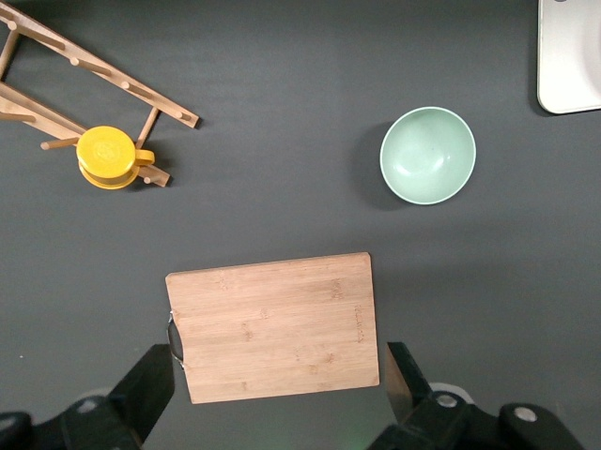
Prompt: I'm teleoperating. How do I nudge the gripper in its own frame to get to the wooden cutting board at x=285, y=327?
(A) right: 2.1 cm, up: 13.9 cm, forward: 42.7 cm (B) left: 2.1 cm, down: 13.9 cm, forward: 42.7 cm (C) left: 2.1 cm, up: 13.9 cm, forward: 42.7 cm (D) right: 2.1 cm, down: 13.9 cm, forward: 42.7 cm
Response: (B) left: 2.1 cm, down: 13.9 cm, forward: 42.7 cm

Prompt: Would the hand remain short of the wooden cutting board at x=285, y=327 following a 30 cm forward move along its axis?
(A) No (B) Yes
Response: (B) Yes

